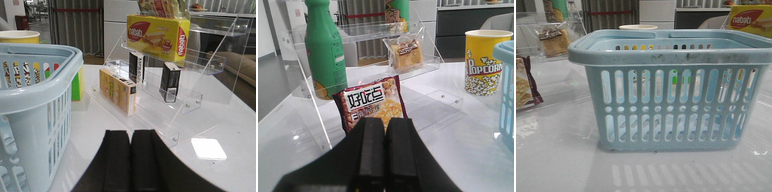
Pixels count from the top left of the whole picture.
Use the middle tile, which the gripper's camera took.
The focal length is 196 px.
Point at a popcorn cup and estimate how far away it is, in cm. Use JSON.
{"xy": [484, 61], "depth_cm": 53.6}
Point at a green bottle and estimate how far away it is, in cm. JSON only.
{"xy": [324, 48], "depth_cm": 34.1}
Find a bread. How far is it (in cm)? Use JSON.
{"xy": [406, 54], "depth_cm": 46.7}
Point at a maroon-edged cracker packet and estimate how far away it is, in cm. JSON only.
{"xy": [372, 102], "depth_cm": 36.9}
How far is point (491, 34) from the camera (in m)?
0.574
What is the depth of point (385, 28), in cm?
48.6
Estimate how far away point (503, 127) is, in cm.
38.8
